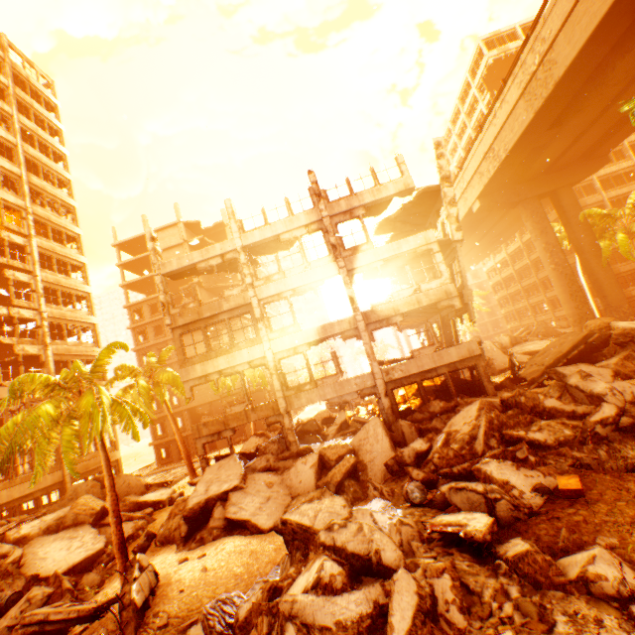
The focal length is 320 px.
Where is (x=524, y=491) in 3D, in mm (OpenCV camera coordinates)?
(4513, 3798, 6926)

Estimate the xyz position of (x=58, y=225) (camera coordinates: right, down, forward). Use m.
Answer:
(-23.10, -8.17, 28.27)

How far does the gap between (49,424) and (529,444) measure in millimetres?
14712

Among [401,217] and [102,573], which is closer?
[102,573]

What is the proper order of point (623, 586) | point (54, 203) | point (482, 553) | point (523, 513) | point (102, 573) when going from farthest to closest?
point (54, 203) > point (102, 573) > point (523, 513) > point (482, 553) > point (623, 586)

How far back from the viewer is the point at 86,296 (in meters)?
29.0

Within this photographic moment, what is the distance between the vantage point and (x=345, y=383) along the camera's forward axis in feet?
52.0

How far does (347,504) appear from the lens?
8031mm

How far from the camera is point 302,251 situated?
17.3 m

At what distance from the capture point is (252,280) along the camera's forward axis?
1722 centimetres

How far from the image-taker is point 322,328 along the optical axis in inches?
645

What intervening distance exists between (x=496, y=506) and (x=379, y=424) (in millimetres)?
7710

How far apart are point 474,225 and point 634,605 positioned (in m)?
39.8

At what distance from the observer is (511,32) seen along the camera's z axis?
143 feet

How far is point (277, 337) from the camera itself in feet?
55.0

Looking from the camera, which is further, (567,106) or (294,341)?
(567,106)

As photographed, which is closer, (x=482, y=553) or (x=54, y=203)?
(x=482, y=553)

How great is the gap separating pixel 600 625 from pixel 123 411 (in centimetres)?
1430

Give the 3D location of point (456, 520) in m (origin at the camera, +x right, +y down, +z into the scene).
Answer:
(2.65, 3.85, 6.03)

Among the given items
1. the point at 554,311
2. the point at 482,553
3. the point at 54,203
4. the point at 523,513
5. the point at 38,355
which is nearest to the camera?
the point at 482,553

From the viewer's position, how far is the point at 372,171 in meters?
17.4

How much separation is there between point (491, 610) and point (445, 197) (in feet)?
54.9

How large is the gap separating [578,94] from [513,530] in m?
25.8
